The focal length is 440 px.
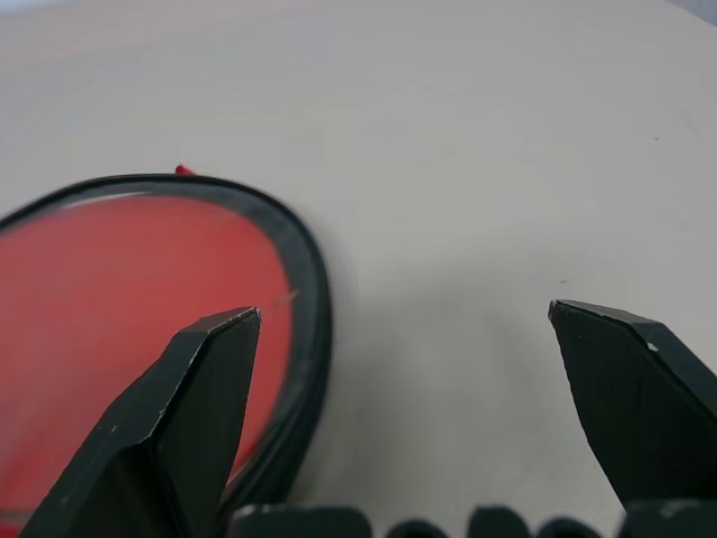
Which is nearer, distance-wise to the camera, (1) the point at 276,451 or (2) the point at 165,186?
(1) the point at 276,451

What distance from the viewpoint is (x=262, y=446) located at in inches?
4.62

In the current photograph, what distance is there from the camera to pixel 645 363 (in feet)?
0.23

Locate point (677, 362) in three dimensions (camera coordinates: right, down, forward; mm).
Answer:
(50, 15, 68)

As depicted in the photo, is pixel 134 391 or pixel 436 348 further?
pixel 436 348

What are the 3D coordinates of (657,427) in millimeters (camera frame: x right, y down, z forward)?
(48, 25, 68)

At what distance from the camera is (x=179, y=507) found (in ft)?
0.21

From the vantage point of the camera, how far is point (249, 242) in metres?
0.17

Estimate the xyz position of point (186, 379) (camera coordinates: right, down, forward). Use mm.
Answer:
(-25, 17, 67)

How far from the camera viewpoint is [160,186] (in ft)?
0.67

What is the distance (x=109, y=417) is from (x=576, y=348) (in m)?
0.09

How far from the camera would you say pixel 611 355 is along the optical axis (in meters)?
0.08

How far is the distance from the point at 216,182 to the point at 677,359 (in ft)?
0.59

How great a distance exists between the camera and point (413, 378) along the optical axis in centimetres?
15.0

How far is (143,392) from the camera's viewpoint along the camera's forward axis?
0.211 feet

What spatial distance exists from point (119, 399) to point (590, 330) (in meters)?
0.09

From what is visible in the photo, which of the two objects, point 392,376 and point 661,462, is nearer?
point 661,462

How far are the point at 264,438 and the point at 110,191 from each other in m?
0.15

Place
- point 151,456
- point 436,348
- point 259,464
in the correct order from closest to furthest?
point 151,456 < point 259,464 < point 436,348

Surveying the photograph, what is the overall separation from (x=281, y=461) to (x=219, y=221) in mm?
104

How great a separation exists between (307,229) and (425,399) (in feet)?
0.26

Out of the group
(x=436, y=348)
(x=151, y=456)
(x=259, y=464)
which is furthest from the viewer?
(x=436, y=348)

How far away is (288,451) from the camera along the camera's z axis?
122 millimetres
